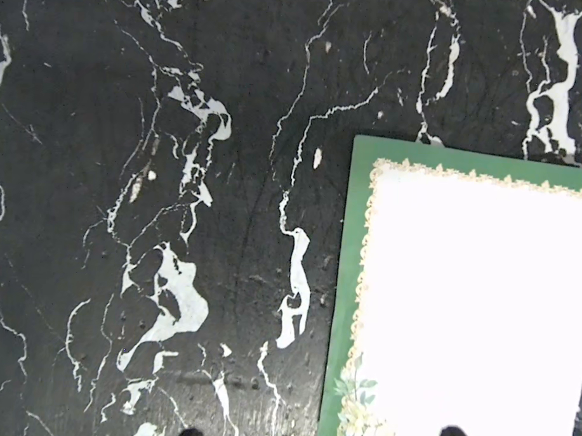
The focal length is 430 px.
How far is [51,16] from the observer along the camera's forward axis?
188 mm

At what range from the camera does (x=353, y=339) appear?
0.631 ft

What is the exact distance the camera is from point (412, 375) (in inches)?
7.57

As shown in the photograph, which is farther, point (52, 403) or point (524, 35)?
point (52, 403)

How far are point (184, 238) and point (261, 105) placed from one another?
6.5cm

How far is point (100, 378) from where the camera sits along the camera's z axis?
0.659 feet

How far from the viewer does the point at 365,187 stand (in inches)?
7.36

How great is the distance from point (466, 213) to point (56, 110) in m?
0.184

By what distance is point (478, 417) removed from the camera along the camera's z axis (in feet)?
0.633

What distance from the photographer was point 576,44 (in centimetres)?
17.9

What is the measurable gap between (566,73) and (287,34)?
0.126m

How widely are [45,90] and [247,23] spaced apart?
0.299 feet

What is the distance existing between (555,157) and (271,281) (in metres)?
0.139

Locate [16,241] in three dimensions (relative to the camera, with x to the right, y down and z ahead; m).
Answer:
(-0.120, 0.009, 0.197)

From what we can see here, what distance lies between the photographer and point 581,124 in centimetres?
18.2

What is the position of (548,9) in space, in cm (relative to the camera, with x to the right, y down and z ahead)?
(11.4, -8.7, 17.9)

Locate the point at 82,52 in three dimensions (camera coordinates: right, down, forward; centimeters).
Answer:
(-8.9, -6.6, 18.9)

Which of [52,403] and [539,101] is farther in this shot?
[52,403]

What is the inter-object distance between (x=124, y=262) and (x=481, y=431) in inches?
7.06

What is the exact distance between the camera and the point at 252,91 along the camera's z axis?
187 mm
